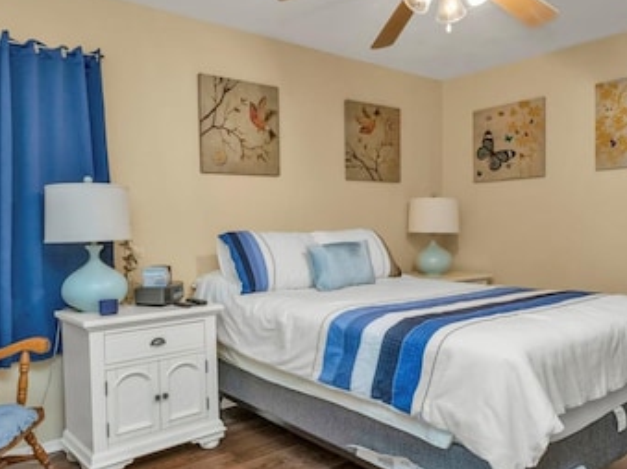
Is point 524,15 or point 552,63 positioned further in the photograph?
point 552,63

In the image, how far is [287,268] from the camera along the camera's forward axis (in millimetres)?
3153

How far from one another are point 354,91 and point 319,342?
8.11 ft

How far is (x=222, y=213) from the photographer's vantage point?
3.42 metres

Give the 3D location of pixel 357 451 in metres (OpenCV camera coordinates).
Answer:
(0.18, 0.92, 2.20)

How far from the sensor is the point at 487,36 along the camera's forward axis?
3.70 meters

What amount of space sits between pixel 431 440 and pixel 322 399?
0.62m

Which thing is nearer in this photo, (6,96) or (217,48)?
(6,96)

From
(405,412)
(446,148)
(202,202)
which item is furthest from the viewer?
(446,148)

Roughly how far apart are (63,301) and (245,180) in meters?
1.39

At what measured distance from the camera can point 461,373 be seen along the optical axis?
1786mm

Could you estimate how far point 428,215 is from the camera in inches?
169

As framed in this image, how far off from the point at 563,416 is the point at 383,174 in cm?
270

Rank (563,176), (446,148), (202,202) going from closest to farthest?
(202,202) < (563,176) < (446,148)

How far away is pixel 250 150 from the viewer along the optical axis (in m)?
3.54

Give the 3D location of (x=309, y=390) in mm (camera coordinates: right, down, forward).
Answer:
(-23, 737, 2453)

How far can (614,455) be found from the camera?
7.32 ft

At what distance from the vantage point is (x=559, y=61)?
4.03m

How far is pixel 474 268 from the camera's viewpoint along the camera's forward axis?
4.63 meters

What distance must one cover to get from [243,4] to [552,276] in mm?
2962

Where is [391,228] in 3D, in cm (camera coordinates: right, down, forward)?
(64, -5, 445)

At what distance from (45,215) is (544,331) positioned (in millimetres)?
2289
